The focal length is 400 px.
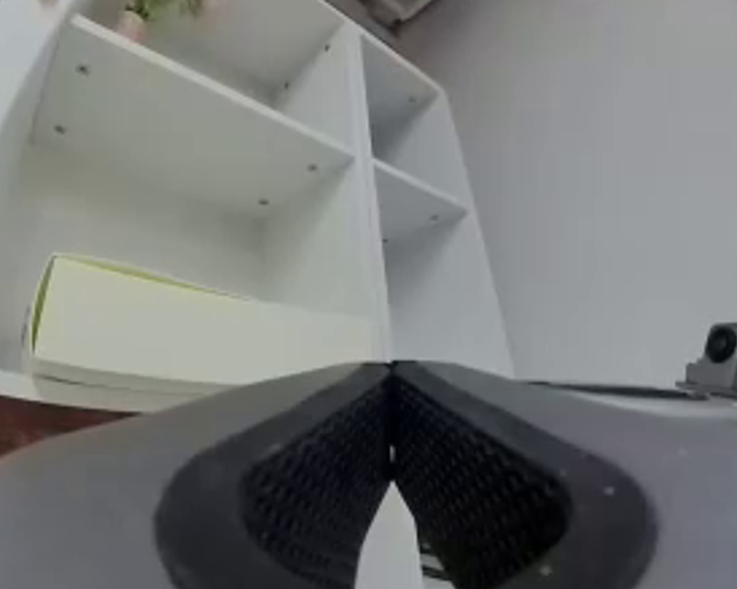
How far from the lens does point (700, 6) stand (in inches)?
26.50

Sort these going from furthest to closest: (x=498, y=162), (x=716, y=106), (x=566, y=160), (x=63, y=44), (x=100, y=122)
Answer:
(x=498, y=162) → (x=566, y=160) → (x=716, y=106) → (x=100, y=122) → (x=63, y=44)

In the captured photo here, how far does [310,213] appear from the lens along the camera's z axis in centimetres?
61.3

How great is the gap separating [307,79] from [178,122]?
1.138ft

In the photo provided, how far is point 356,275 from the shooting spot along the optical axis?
53.8 centimetres

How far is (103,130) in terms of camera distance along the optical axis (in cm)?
44.4

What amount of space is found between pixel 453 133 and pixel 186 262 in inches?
23.51

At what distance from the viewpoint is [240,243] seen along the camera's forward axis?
26.28 inches

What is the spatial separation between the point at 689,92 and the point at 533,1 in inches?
24.38

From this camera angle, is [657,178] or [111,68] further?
[657,178]

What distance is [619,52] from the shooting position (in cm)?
84.1

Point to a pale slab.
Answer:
[200,334]

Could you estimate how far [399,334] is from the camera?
2.747 feet

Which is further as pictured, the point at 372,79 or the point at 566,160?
the point at 566,160

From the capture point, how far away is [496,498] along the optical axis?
82 mm

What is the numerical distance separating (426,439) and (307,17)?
0.76 m

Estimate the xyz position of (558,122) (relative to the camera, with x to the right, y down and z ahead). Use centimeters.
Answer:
(52.2, -44.2, 96.9)

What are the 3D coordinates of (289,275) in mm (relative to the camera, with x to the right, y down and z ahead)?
(-121, -26, 633)
